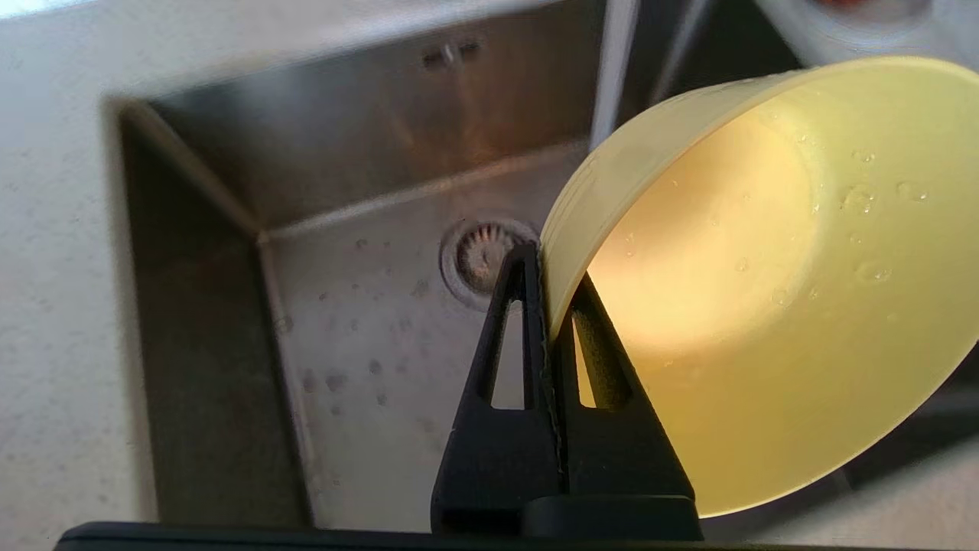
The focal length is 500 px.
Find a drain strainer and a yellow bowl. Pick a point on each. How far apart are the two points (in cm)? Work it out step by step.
Drain strainer: at (480, 239), depth ≈ 52.3 cm
Yellow bowl: at (762, 219), depth ≈ 17.0 cm
Gap in the image plane ≈ 10.6 cm
Depth gap = 52.3 - 17.0 = 35.3 cm
Straight-line distance = sqrt(gap in the image plane^2 + depth gap^2) = sqrt(10.6^2 + 35.3^2) = 36.9 cm
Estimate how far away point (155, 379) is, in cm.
28.4
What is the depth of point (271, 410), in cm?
42.5
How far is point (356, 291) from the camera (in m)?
0.50
